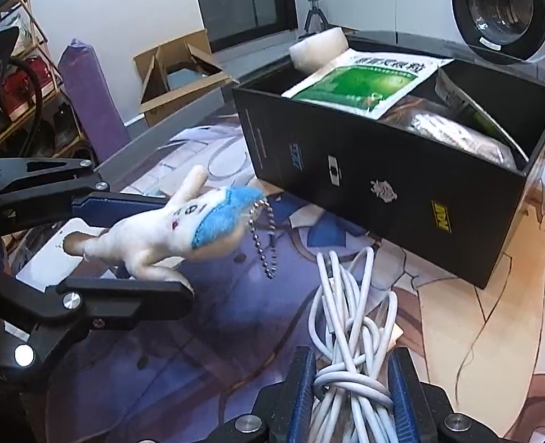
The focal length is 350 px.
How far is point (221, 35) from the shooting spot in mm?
2028

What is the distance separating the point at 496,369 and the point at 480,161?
0.092 m

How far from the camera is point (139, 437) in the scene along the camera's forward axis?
0.451 feet

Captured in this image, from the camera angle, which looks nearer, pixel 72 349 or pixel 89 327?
pixel 89 327

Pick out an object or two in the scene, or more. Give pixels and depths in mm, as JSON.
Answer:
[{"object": "black open box", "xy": [391, 200], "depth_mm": 164}, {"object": "green-and-white packet", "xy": [369, 81], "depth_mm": 171}]

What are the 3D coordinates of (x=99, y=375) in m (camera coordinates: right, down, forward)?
(-0.106, 0.081, 0.169)

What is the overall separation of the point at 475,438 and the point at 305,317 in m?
0.111

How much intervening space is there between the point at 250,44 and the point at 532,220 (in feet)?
7.513

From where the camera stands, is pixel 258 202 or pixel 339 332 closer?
pixel 339 332

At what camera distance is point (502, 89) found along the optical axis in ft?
0.584

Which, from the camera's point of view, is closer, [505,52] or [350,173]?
[350,173]

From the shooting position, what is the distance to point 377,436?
0.085 metres

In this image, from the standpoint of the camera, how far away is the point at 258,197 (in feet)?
0.447

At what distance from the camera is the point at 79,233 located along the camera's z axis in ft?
0.552

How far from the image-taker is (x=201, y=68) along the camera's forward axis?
4.042ft

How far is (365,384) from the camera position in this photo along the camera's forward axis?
0.095 metres

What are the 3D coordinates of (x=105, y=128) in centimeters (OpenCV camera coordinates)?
(-66.5, -37.5, 121.0)

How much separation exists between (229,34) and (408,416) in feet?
7.810
